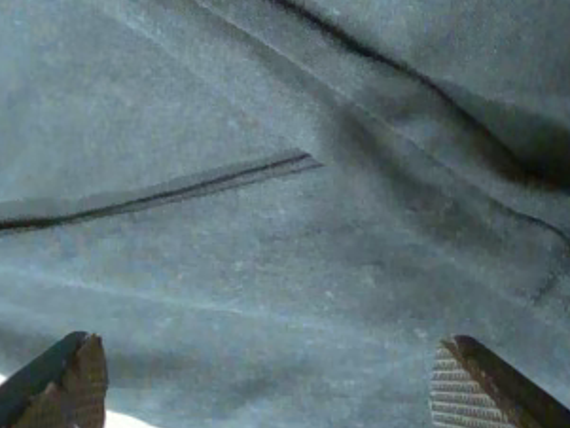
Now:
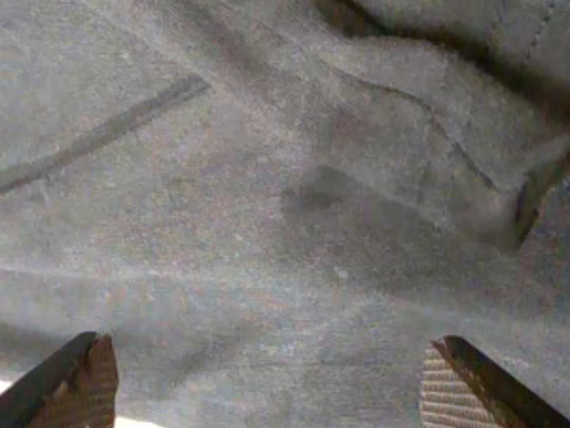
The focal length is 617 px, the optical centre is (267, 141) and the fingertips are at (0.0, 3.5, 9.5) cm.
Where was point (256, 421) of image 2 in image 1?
out of view
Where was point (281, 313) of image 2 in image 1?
[346, 352]
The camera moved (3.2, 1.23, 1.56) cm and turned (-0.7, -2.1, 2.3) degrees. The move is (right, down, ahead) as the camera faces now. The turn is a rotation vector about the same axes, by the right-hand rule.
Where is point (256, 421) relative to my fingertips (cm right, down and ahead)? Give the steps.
In image 1: out of view, so can't triangulate
Depth ≈ 20.9 cm
Right of the camera = (x - centre x) · depth / focal length = (256 - 267) · 20.9 / 617 = -0.4 cm
Down from the camera = (y - centre y) · depth / focal length = (421 - 141) · 20.9 / 617 = 9.5 cm
From the fingertips = (right, down, depth) - fingertips = (-0.4, 9.5, 20.9) - (0.0, 3.5, 9.5) = (-0.4, 6.0, 11.4) cm
Between the fingers? no
